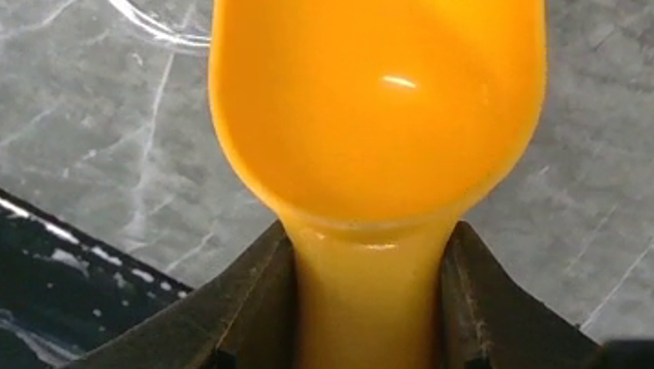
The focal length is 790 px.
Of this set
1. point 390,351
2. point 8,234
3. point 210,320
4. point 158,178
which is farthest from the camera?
point 8,234

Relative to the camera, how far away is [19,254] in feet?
1.223

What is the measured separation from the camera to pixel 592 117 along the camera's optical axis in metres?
0.296

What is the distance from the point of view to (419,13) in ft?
0.429

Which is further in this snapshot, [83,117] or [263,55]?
[83,117]

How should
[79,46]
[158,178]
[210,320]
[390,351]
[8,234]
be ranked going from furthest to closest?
[8,234]
[158,178]
[79,46]
[390,351]
[210,320]

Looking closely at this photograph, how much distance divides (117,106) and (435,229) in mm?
231

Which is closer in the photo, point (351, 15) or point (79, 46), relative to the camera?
point (351, 15)

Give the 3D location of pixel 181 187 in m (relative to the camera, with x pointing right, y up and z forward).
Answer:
(-0.060, -0.001, 0.342)

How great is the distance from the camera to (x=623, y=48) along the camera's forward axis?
28.0 cm

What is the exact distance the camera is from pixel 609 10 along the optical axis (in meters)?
0.274

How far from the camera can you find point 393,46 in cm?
12.9

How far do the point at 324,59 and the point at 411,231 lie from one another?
3.1 cm

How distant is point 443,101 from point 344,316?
0.122ft

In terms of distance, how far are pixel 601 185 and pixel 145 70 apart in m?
0.187

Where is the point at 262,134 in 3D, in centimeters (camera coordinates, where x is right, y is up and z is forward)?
(-1.0, 0.8, 12.7)

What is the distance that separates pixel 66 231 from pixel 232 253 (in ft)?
0.244

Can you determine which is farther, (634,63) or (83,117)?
(83,117)

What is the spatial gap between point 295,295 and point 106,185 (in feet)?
0.794

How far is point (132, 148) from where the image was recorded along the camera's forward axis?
33.7 cm

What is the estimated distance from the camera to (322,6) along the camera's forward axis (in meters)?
0.131

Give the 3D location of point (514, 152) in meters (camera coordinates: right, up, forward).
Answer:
(0.031, 0.005, 0.127)

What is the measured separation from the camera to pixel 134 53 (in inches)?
12.37
